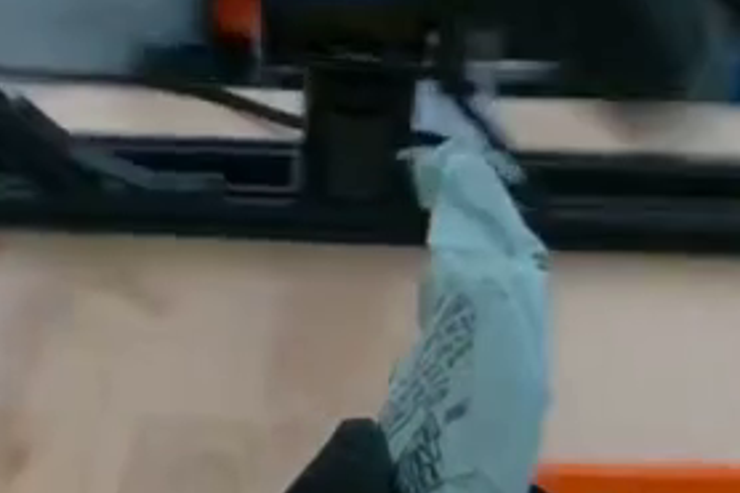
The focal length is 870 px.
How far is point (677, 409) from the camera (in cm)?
33.3
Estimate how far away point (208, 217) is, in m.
0.419
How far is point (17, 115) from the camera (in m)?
0.398
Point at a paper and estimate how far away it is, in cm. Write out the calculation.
Pixel: (472, 382)
Endpoints: (420, 333), (550, 348)
Apparent size = √((550 - 420)² + (348 - 333)²) = 131 px
Actual size ≈ 1.3 cm
Depth = focal length · actual size / apparent size = 870 · 1.3 / 131 = 8.6 cm
